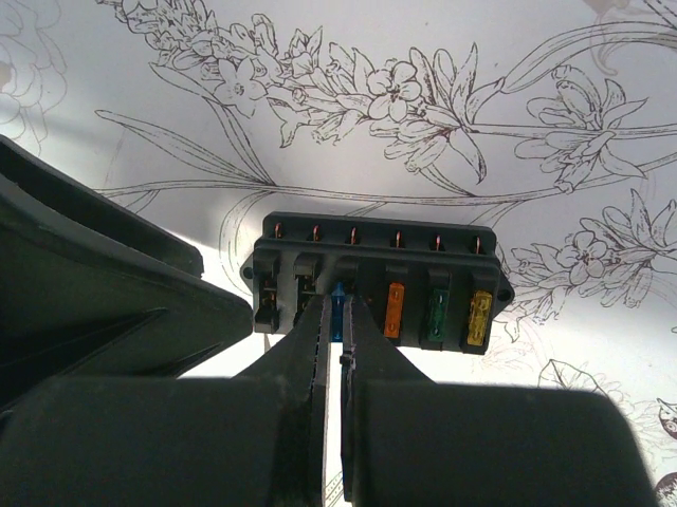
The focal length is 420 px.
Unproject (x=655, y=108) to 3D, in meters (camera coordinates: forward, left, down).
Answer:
(0.151, -0.115, -0.054)

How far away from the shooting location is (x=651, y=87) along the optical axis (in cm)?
14.9

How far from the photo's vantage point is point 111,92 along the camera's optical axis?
0.568 feet

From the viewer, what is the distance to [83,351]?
0.10 m

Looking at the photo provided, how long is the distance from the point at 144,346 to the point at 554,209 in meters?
0.15

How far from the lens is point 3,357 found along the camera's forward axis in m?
0.09

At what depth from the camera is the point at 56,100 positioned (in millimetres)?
177

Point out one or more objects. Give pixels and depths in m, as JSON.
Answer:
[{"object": "flower-printed white table", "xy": [529, 63], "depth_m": 0.152}, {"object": "small blue fuse", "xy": [337, 302], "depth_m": 0.134}]

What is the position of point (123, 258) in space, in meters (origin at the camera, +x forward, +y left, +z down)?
(0.101, 0.054, 0.001)

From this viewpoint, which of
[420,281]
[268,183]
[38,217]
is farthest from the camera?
[268,183]

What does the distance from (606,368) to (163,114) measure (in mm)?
219

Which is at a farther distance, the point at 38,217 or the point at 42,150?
the point at 42,150

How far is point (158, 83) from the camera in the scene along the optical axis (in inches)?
6.70

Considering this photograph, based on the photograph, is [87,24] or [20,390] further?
[87,24]

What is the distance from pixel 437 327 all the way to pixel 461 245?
36 millimetres

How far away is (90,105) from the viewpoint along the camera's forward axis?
17.6 cm

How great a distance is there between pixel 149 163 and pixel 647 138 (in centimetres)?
20.0

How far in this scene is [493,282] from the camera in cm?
14.3
